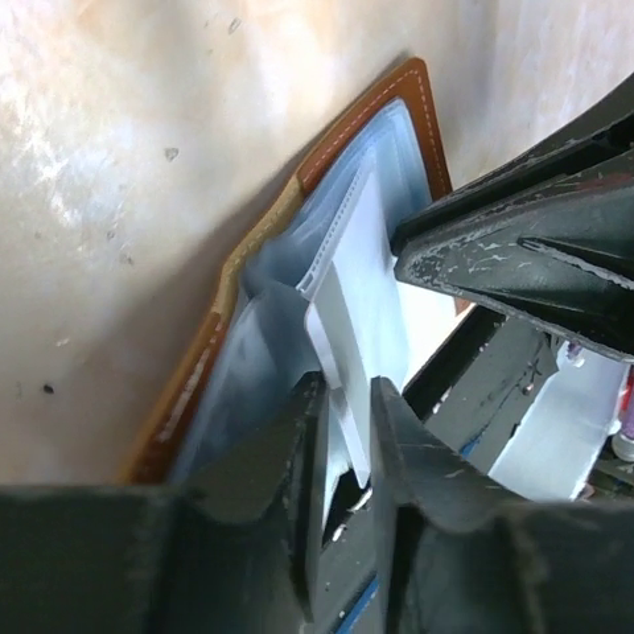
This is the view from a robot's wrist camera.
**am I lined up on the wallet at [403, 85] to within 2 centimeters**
No.

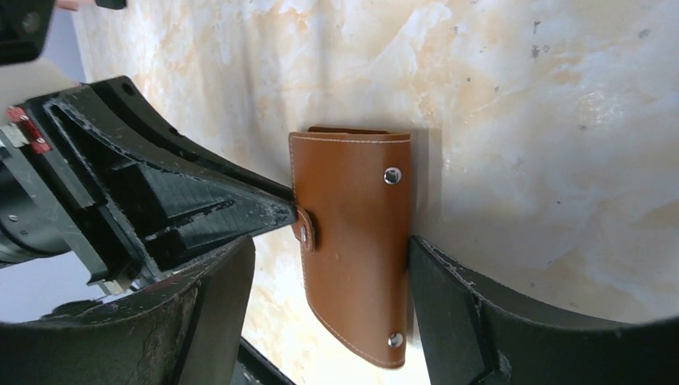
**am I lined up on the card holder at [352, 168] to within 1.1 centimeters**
No.

